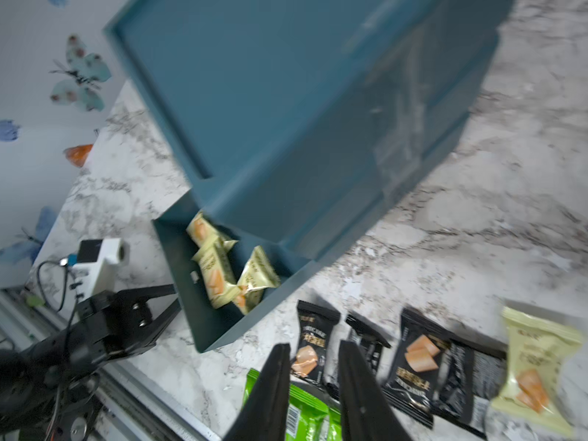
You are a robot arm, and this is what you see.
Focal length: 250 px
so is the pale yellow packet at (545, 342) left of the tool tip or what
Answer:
nope
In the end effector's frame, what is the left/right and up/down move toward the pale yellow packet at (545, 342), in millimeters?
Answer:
right: 206 and down: 98
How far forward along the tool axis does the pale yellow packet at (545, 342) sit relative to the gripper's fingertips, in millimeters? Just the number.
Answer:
87
